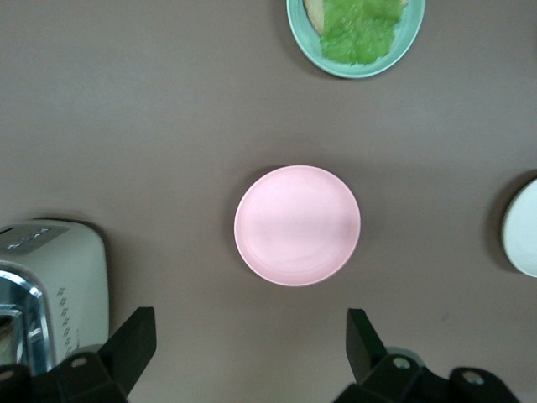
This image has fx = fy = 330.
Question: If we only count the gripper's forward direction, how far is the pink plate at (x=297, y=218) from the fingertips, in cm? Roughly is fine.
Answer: Estimated 37 centimeters.

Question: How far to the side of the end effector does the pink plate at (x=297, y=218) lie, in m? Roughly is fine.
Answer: For the pink plate at (x=297, y=218): 0.05 meters to the right.

